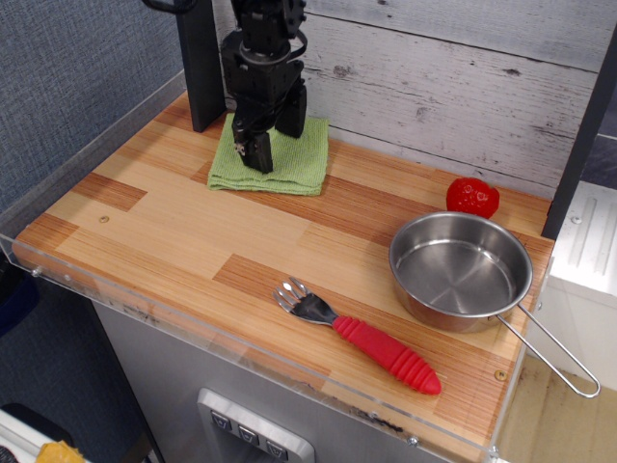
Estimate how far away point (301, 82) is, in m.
0.531
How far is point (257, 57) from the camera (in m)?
0.450
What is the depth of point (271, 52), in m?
0.448
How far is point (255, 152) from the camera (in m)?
0.495
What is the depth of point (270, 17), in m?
0.424
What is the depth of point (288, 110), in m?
0.539
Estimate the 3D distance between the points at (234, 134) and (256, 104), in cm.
3.1
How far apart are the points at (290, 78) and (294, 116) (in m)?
0.042
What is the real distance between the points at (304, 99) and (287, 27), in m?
0.100
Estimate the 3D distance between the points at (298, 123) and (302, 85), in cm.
3.7
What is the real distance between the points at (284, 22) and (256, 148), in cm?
10.4
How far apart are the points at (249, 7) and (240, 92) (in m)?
0.077
